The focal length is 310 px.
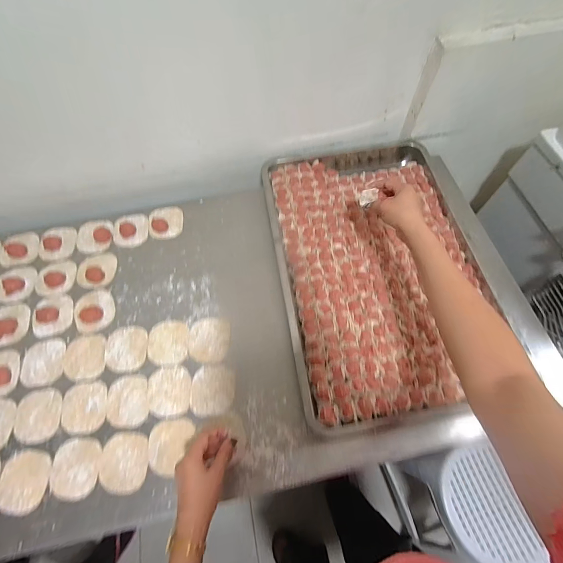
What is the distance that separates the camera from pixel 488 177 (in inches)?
35.86

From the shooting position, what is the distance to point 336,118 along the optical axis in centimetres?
69.9

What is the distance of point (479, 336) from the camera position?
1.130 ft

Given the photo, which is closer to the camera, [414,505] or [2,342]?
[2,342]

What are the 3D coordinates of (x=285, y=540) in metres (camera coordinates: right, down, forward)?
(0.015, 0.877, 1.071)

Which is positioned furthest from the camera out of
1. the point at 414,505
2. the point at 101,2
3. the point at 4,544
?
the point at 414,505

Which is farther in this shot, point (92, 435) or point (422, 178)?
point (422, 178)

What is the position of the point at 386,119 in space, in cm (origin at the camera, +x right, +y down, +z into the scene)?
(24.1, -37.4, 70.8)

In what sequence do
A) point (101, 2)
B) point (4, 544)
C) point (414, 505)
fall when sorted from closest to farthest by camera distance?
point (4, 544), point (101, 2), point (414, 505)

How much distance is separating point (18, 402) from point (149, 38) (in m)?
0.750

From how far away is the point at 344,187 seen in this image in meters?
0.705

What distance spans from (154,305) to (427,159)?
684 mm

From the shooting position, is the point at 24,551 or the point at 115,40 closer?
the point at 24,551

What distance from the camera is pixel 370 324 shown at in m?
0.567

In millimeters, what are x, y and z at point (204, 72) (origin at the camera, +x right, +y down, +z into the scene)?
(-169, -457, 669)

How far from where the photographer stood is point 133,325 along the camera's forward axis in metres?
0.611

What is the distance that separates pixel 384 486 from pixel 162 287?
1074 millimetres

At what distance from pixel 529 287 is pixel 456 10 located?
0.663m

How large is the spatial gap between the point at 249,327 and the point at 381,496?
961 millimetres

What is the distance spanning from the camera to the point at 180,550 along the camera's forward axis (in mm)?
374

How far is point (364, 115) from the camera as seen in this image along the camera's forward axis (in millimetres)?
701

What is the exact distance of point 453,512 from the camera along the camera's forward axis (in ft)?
2.468

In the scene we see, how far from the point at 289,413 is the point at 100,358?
366mm
